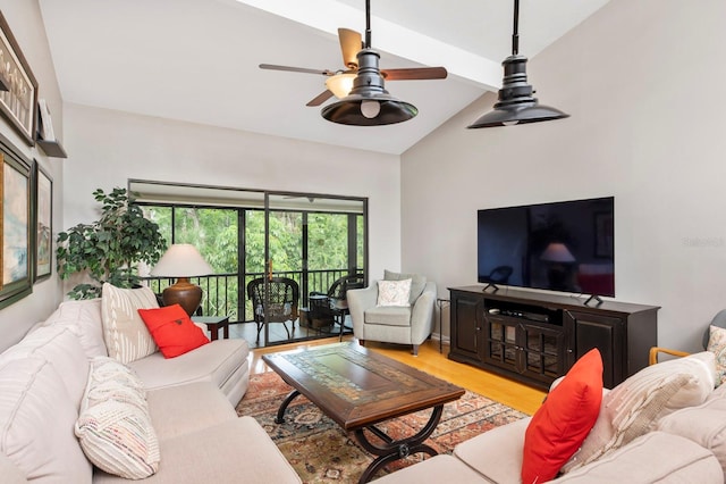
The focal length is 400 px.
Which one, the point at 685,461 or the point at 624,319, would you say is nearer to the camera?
the point at 685,461

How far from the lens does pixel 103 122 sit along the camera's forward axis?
396cm

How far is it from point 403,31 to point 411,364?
3.16 meters

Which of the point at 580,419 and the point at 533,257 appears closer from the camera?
the point at 580,419

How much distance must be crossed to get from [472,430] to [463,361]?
1588mm

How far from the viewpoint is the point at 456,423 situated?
2.75 meters

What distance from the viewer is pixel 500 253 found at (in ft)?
13.2

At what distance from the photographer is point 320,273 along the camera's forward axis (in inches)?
213

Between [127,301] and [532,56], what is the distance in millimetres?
4177

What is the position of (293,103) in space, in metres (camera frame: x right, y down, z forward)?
(-0.73, -1.45, 4.18)

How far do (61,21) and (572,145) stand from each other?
4.17m

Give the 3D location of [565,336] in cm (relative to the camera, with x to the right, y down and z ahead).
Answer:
(166, 78, 326)

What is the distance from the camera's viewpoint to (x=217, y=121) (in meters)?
4.37

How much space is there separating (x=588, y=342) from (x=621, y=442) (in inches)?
88.7

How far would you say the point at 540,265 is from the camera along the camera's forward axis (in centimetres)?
363

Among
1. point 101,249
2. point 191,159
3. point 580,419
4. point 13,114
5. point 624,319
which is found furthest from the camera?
point 191,159

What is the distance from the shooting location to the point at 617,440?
113cm

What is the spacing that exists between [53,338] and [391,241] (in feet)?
14.5

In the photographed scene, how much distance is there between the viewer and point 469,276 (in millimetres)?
4695

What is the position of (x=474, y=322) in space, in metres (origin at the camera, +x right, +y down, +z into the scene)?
(1.14, 0.82, 4.07)

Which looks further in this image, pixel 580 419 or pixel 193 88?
pixel 193 88

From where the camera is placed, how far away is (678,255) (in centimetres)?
295

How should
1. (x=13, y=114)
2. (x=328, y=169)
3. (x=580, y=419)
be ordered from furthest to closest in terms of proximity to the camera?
(x=328, y=169) → (x=13, y=114) → (x=580, y=419)
